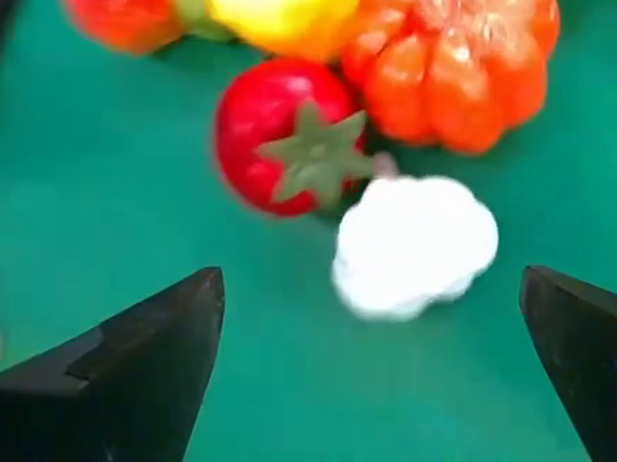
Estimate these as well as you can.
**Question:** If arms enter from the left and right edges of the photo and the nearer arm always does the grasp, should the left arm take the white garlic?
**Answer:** no

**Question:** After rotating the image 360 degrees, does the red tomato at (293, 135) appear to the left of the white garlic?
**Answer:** yes

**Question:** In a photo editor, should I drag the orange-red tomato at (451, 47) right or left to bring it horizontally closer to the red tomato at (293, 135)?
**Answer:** left

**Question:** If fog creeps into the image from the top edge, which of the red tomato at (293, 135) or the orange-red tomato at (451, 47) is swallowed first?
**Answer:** the orange-red tomato

